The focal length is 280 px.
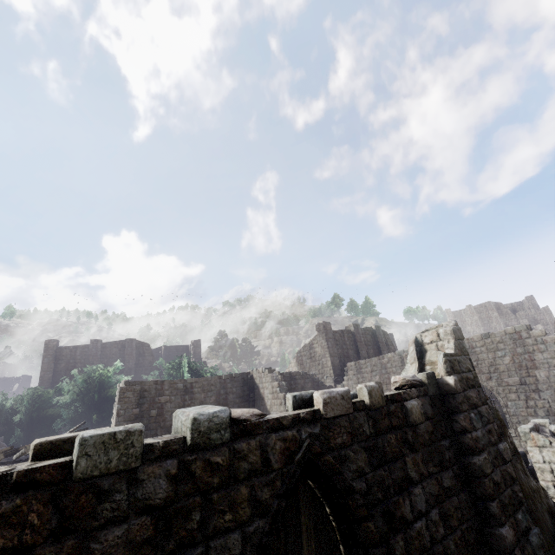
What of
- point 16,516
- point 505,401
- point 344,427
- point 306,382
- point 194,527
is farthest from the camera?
point 306,382

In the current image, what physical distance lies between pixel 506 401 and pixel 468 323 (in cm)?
6498

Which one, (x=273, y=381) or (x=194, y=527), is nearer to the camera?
(x=194, y=527)

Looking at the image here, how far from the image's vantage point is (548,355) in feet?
51.9

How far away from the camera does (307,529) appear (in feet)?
12.1

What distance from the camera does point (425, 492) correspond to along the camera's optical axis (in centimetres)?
463

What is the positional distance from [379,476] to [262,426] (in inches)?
87.5

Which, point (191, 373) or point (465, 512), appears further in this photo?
point (191, 373)

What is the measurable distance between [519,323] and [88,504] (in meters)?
88.7

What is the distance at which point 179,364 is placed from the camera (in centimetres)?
3466

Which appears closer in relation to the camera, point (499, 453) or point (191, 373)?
point (499, 453)

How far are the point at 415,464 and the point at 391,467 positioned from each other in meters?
0.65

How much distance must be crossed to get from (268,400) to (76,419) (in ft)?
64.4

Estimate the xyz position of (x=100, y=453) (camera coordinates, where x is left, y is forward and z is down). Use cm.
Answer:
(161, 251, 159)

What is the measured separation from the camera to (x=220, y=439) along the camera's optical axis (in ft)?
10.2

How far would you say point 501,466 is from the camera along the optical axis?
5.55 meters

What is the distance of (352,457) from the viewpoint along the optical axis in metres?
4.08

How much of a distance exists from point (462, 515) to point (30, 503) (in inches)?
249

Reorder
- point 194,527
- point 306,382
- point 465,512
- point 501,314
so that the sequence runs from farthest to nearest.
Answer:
1. point 501,314
2. point 306,382
3. point 465,512
4. point 194,527

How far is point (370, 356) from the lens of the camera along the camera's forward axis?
3441 centimetres

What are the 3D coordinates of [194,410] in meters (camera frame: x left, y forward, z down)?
(0.98, 3.28, 1.57)

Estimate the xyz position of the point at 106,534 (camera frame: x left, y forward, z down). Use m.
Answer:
(1.49, 2.41, 2.24)

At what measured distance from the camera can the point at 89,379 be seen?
29375 millimetres
